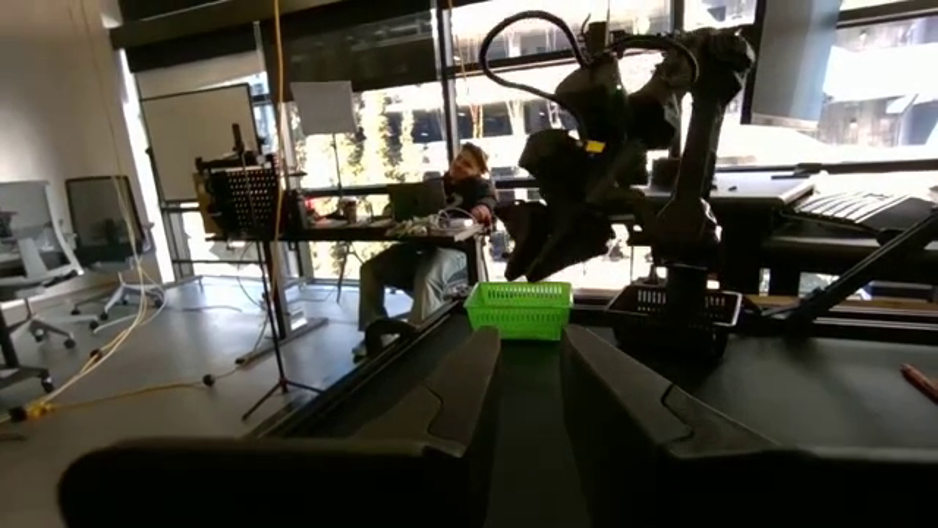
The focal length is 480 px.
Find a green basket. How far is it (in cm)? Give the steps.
Pixel: (516, 307)
Edges: (468, 311), (569, 311)
Apparent size = 569 - 468 = 101 px
Real size ≈ 14.1 cm
Distance = focal length · real size / apparent size = 480 · 14.1 / 101 = 67.0 cm
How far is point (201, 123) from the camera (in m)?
3.465
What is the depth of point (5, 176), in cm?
316.4
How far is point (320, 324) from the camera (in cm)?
320.0
